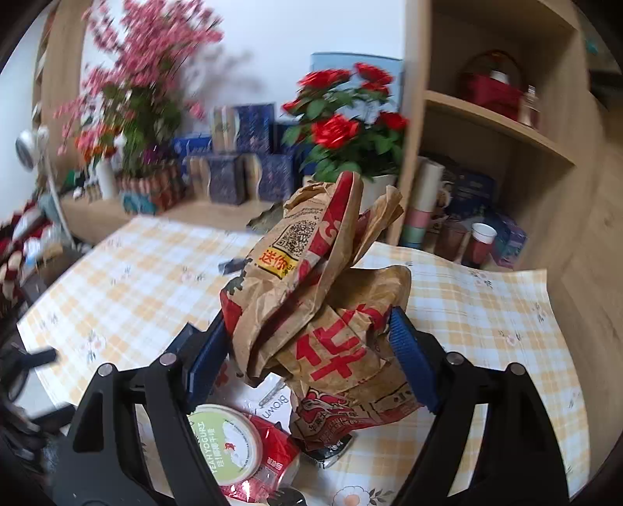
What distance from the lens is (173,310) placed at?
1.149 ft

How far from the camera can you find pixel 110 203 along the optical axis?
2.754ft

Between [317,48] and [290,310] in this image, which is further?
[317,48]

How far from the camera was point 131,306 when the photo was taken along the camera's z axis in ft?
1.116

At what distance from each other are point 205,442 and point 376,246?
475 millimetres

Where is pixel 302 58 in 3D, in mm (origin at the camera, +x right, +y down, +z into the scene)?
(-32, -654, 628)

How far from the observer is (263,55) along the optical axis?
0.647 metres

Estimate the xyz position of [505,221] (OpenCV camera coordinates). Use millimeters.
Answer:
(568, -83, 532)

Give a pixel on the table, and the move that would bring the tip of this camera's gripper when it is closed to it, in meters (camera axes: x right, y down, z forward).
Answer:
(136, 280), offset (-0.362, 0.028, 0.267)

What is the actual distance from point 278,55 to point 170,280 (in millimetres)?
795

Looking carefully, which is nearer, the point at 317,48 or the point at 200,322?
the point at 200,322

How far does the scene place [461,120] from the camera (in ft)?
1.869

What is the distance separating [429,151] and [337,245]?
737 millimetres

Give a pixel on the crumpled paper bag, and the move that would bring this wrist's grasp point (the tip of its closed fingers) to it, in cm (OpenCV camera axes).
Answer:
[312,308], offset (-0.1, -1.4, -3.7)

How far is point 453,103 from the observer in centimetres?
31.4

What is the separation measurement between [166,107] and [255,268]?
40.39 inches

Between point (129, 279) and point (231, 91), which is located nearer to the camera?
point (129, 279)

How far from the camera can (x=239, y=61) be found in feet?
2.207

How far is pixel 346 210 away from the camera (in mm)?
103
